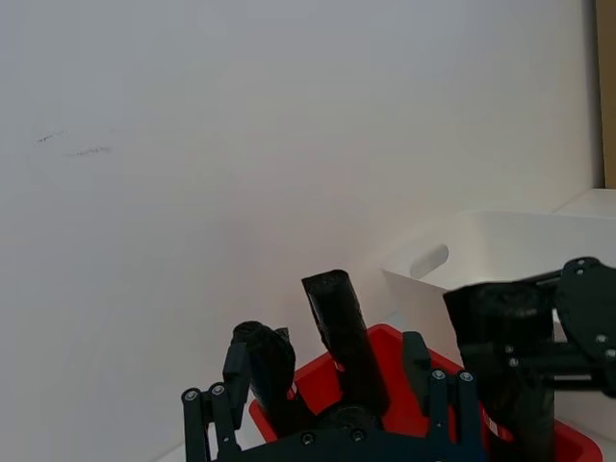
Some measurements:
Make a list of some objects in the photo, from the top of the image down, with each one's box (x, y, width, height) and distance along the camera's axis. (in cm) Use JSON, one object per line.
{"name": "white plastic box", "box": [382, 211, 234, 229], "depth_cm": 56.2}
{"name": "red plastic bin", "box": [249, 324, 354, 138], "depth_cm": 40.0}

